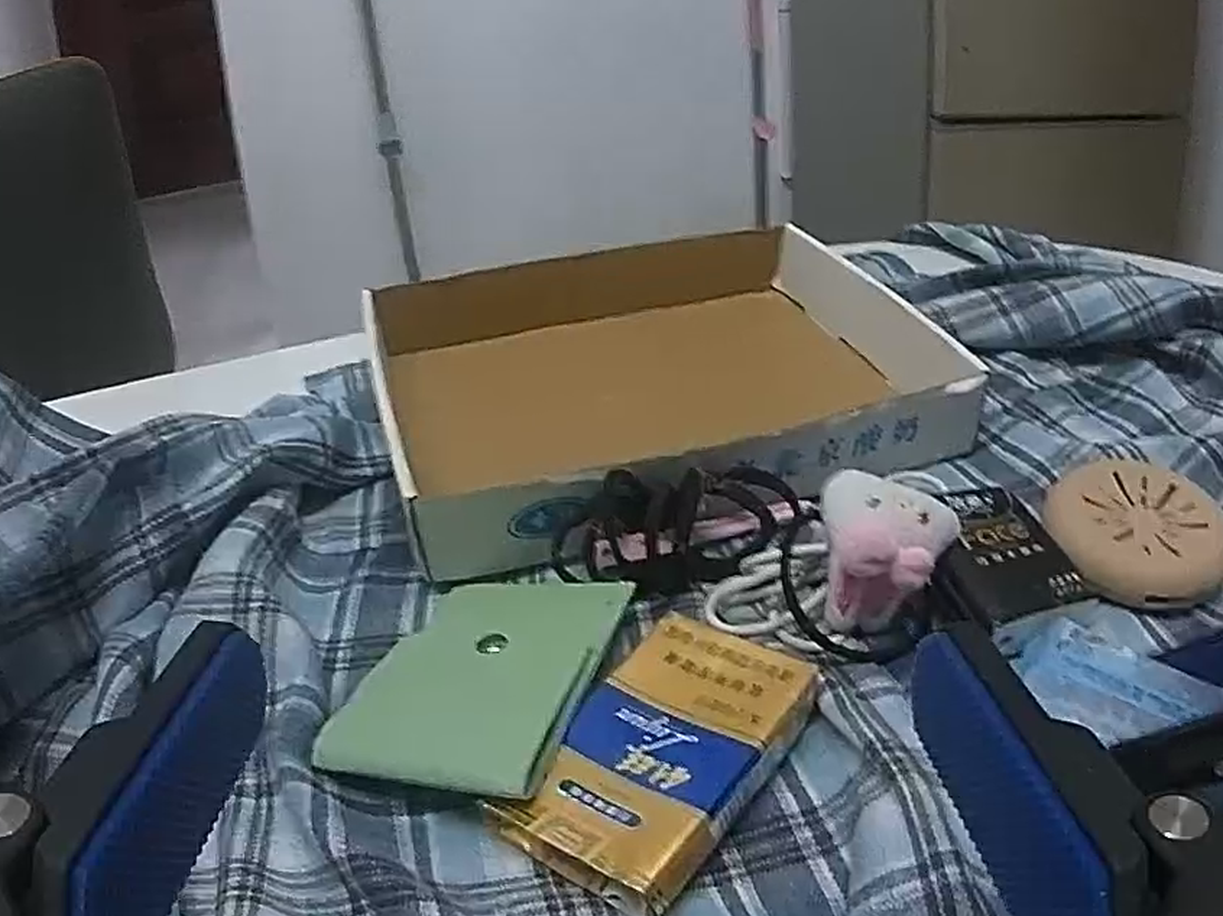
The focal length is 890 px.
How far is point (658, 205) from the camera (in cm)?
156.5
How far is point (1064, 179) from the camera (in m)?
1.148
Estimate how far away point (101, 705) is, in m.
0.223
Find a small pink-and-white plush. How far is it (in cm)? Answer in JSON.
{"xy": [891, 533], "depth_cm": 26.2}
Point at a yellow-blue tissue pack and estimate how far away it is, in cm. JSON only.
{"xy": [674, 743], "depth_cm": 22.3}
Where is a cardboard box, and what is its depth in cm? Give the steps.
Location: (521, 383)
Endpoints: (391, 441), (942, 331)
Apparent size = √((942 - 391)² + (441 - 331)²) = 562 px
Physical size ≈ 25.7 cm
Depth = focal length × physical size / apparent size = 890 × 25.7 / 562 = 40.7 cm
